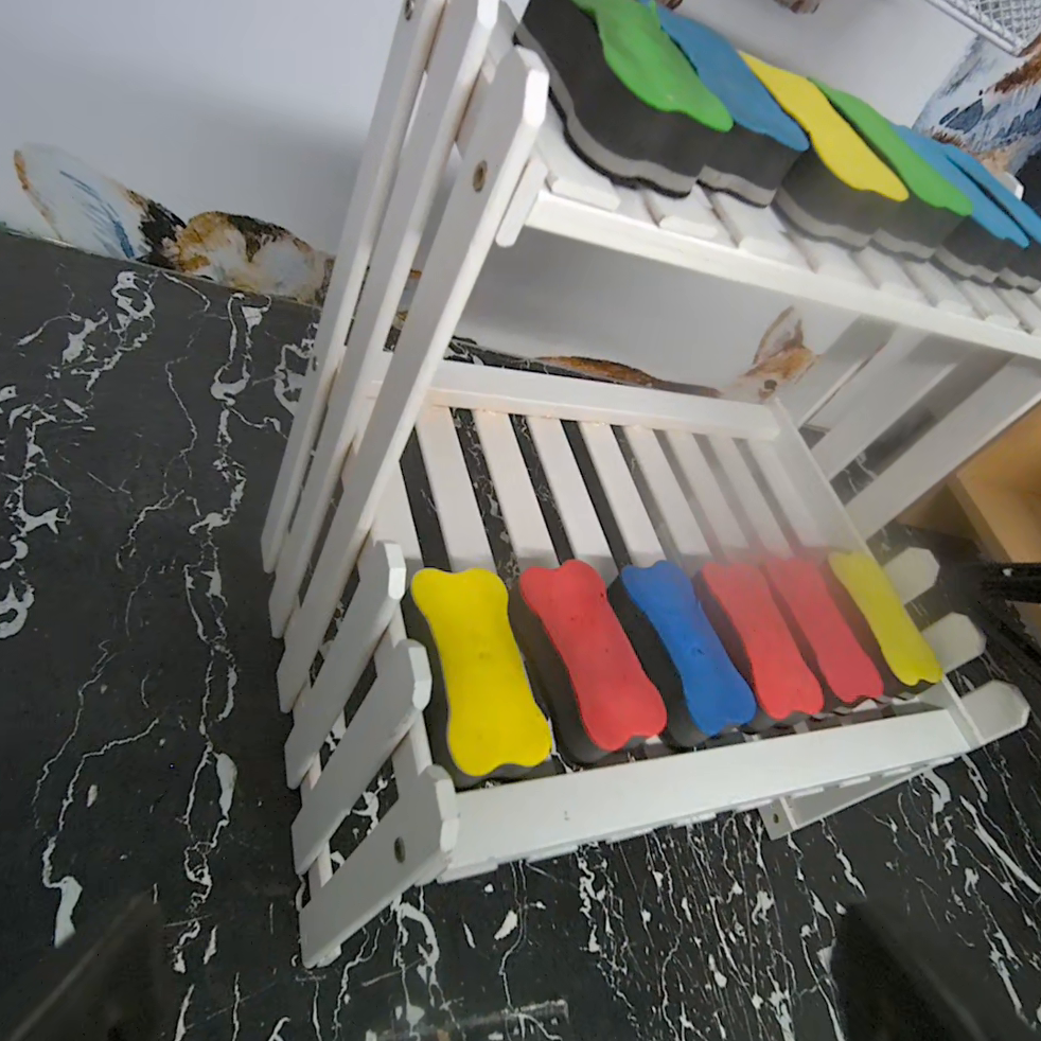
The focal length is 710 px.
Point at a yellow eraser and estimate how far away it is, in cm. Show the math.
Position in the image: (501, 737)
Opposite edges: (460, 572), (505, 768)
Size in pixels = √((505 − 460)² + (768 − 572)²) = 201 px
Real size ≈ 6.9 cm
Distance = focal length × real size ÷ size in pixels = 710 × 6.9 ÷ 201 = 24.4 cm
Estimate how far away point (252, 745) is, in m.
0.343
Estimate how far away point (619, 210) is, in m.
0.178
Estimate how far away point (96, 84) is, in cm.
42.6
